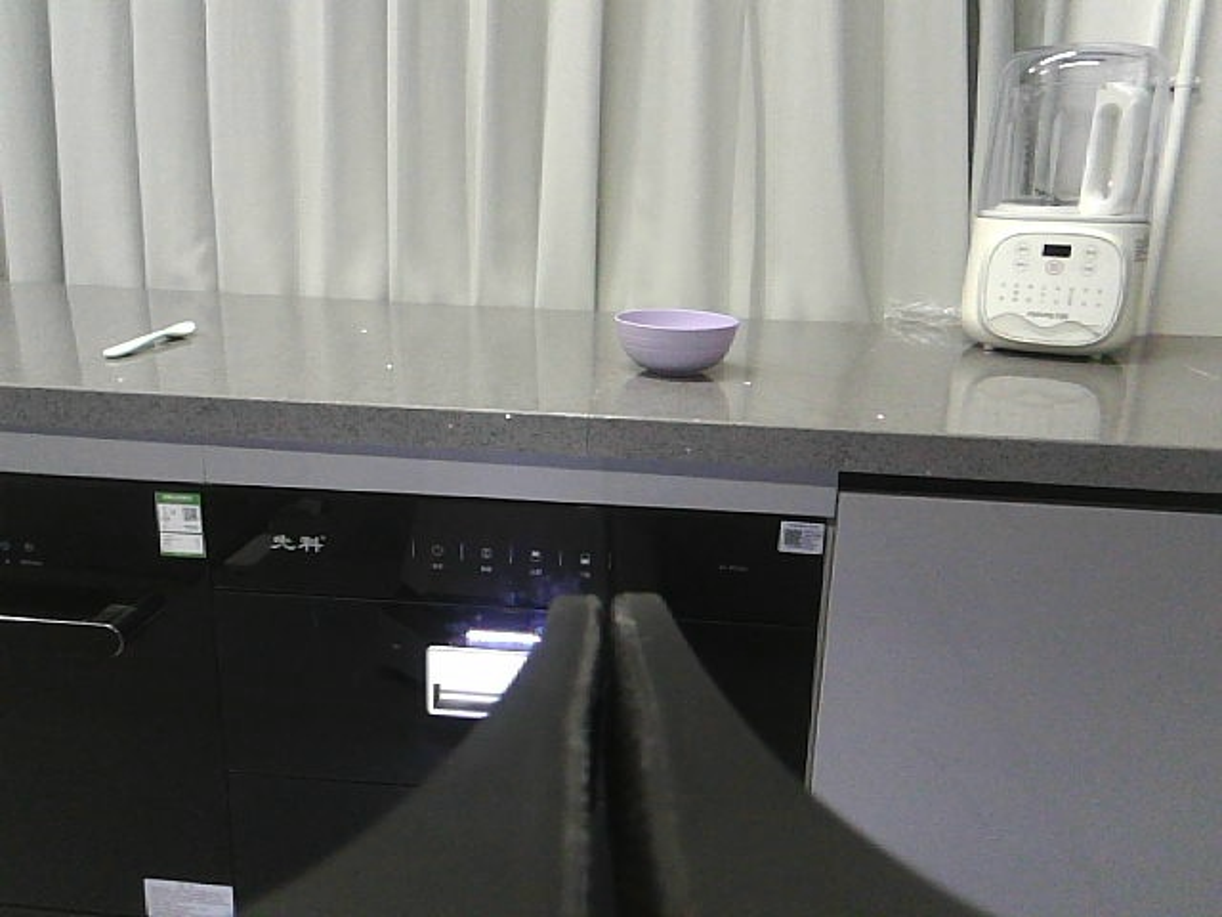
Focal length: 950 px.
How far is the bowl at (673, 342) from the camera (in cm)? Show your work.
Actual span ≈ 11.3 cm
Endpoints: (621, 342), (730, 342)
Span in the image = 730 − 621 = 109 px
Depth = focal length × actual span / span in the image = 950 × 11.3 / 109 = 98.5 cm
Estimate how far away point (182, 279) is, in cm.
151.4
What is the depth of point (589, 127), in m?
1.38
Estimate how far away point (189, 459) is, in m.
0.90
